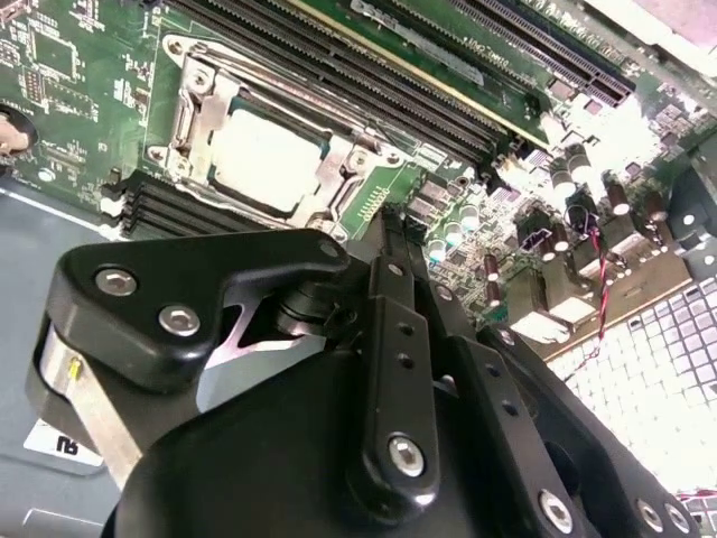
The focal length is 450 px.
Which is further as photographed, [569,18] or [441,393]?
[569,18]

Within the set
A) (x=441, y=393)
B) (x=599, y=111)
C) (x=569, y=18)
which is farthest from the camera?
(x=599, y=111)

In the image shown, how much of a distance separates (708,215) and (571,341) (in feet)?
0.251

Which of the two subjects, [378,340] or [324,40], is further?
[324,40]

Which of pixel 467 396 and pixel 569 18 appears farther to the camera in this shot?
pixel 569 18

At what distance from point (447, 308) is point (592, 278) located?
123 millimetres

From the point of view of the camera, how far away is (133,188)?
0.696 ft

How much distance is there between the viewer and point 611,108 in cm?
16.0

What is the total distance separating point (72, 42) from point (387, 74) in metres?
0.123

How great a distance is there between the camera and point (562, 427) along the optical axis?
0.095m

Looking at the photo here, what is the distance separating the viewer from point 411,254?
5.44 inches

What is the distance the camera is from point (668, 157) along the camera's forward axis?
171 mm

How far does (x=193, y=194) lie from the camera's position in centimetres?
21.6

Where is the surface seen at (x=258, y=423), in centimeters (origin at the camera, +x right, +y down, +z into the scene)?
(-1.4, 2.3, 6.5)

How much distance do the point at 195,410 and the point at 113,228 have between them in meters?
0.187

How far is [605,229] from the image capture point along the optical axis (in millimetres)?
197

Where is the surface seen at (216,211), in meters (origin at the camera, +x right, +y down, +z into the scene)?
(-0.071, -0.028, 0.226)

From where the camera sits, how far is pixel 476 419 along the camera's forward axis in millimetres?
79

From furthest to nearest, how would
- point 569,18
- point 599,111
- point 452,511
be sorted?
1. point 599,111
2. point 569,18
3. point 452,511

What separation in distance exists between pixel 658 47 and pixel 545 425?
0.078 metres

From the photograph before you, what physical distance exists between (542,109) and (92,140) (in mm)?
194

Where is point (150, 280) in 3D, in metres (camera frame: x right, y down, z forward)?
(-0.036, 0.002, 0.076)

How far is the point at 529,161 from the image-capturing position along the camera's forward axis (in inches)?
6.31
